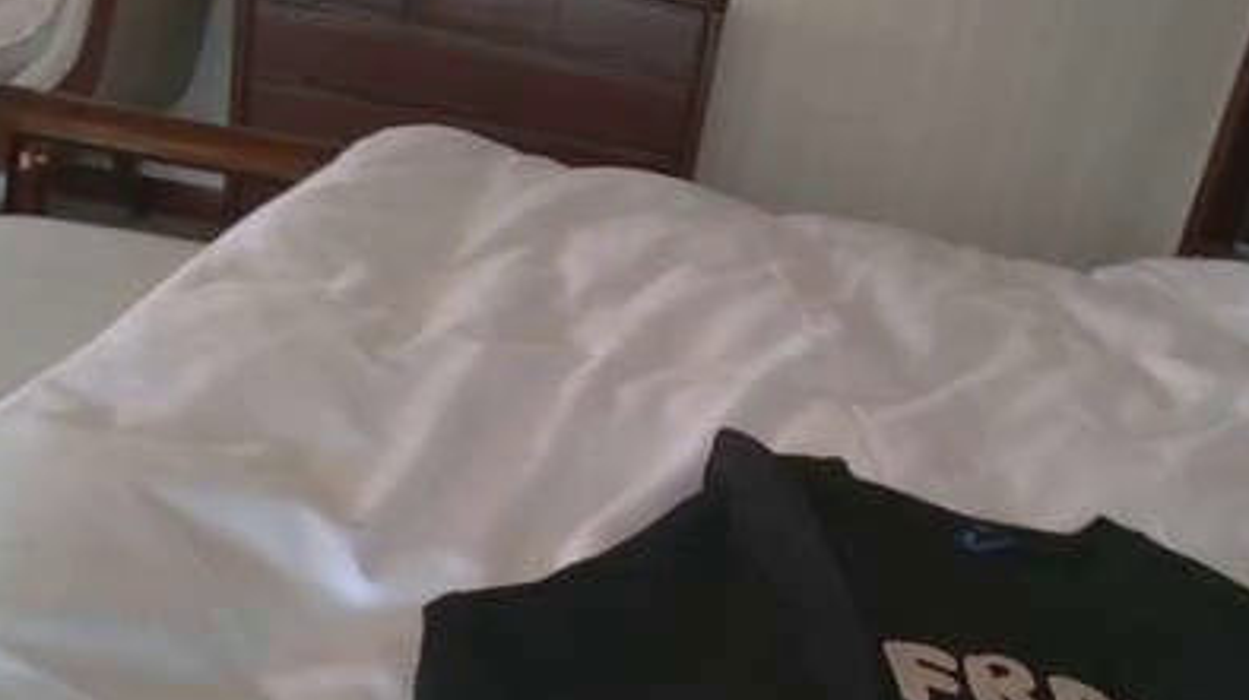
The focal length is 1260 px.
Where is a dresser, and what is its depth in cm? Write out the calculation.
Location: (381, 20)
Opposite edges: (238, 13), (713, 73)
Apparent size = √((713 − 238)² + (73 − 13)²) = 479 px
Physical size ≈ 114.5 cm
Depth = focal length × physical size / apparent size = 1260 × 114.5 / 479 = 301.2 cm
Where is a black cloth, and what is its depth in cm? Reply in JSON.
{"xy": [806, 685], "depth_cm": 49.8}
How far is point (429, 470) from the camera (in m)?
0.64
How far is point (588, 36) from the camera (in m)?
3.04
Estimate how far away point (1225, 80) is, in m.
3.69
